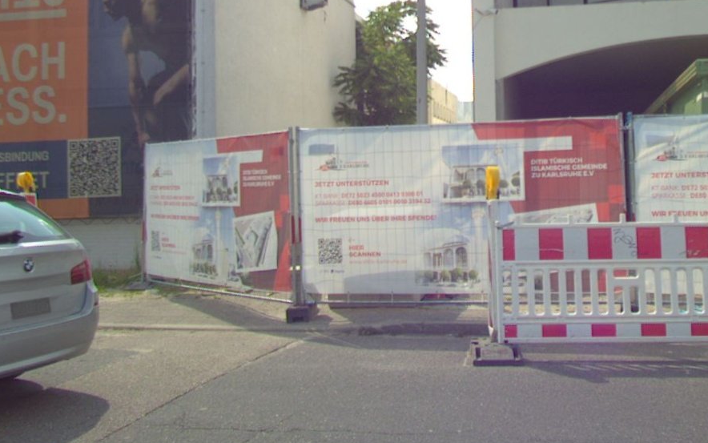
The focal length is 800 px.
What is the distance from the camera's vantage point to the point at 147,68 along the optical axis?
55.2 feet

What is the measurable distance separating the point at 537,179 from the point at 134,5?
1165cm

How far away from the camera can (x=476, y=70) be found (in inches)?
584

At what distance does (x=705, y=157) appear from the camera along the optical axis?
7546 mm

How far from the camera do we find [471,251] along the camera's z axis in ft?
26.9

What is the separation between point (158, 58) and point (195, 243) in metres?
7.78

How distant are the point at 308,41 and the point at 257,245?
46.1 feet

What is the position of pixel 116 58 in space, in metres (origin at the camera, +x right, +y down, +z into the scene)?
(-4.95, -3.34, 16.96)

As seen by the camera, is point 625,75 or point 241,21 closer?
point 241,21

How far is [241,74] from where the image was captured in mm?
17553

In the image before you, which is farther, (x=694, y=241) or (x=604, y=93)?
(x=604, y=93)

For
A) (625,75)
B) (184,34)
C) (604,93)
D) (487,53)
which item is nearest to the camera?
(487,53)

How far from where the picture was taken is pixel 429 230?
8.35m

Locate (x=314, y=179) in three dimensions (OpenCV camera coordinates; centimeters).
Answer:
(-41, -44, 862)

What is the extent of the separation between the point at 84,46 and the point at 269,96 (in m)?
4.27

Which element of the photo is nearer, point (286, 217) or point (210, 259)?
point (286, 217)

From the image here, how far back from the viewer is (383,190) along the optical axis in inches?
333

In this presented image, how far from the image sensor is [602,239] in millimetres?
6440

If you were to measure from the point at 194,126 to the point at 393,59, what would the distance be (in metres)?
9.53

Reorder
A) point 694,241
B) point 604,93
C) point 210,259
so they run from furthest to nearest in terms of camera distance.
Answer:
1. point 604,93
2. point 210,259
3. point 694,241

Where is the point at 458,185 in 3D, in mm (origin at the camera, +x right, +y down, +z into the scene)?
(1087, -356, 8247)

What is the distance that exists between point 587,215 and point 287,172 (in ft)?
10.5

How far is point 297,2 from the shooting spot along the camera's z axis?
21.2 metres
